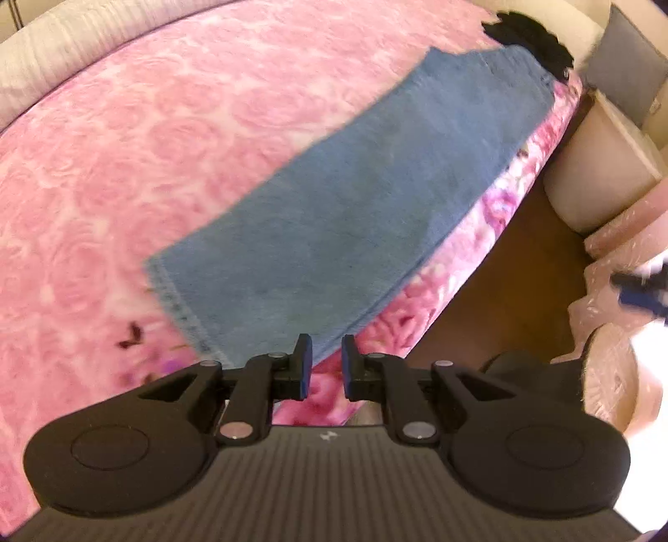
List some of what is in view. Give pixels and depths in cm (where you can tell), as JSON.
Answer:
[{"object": "black garment", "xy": [526, 33]}, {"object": "pink rose bedspread", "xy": [125, 146], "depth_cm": 34.7}]

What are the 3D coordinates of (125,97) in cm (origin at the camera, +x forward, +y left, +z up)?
(39.0, 34.7, 29.9)

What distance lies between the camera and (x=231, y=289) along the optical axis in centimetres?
27.2

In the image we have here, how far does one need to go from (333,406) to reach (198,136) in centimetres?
35.7

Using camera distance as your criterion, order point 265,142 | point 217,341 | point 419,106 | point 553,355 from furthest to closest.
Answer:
point 553,355 → point 419,106 → point 265,142 → point 217,341

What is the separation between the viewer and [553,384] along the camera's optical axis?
1.958ft

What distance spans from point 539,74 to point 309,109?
63.7cm

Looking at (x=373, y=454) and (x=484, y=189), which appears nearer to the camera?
(x=373, y=454)

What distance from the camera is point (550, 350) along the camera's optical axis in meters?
0.90

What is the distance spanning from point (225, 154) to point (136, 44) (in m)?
0.48

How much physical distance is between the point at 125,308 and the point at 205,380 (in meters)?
0.24

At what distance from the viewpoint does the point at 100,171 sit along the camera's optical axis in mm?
326

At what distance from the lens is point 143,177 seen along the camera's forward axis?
327mm

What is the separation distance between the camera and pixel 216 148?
353 mm

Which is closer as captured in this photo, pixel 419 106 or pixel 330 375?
pixel 330 375

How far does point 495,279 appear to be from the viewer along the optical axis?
0.97m

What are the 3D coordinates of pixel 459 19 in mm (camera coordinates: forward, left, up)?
(702, -424, 819)

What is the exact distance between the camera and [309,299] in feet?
0.90
